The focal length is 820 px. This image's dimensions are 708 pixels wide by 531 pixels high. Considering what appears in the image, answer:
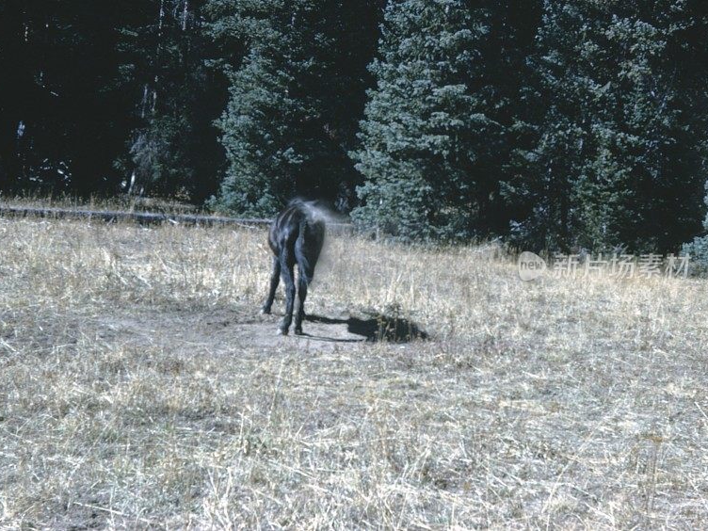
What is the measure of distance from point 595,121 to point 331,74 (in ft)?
29.7

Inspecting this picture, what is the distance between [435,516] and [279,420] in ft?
6.01

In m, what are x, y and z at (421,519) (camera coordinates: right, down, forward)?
(0.42, 1.57, 5.08)

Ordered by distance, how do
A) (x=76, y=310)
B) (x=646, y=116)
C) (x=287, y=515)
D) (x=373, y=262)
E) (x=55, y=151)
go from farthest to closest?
(x=55, y=151) → (x=646, y=116) → (x=373, y=262) → (x=76, y=310) → (x=287, y=515)

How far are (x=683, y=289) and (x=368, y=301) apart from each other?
7078 mm

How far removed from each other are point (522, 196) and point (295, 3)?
9.97 metres

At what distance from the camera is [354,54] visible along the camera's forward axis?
2714 centimetres

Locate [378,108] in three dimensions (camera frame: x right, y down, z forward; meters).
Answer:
(0.66, -4.18, 21.94)

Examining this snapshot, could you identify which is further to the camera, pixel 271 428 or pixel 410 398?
pixel 410 398

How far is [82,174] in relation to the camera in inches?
1029

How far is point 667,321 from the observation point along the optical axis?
1201 cm

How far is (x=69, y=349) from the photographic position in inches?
332

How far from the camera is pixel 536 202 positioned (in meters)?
21.7

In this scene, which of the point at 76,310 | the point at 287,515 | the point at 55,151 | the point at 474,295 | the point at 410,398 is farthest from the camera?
the point at 55,151

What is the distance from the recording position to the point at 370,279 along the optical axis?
13415 millimetres

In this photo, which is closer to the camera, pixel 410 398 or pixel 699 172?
pixel 410 398

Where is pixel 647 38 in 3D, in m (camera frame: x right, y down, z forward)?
(7.09, -5.50, 19.92)

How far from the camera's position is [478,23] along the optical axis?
2020 centimetres

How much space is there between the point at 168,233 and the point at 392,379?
9452 millimetres

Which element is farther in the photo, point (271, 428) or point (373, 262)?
point (373, 262)

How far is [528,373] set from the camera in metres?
8.82

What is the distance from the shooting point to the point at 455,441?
641cm

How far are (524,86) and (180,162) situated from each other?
15.2 m
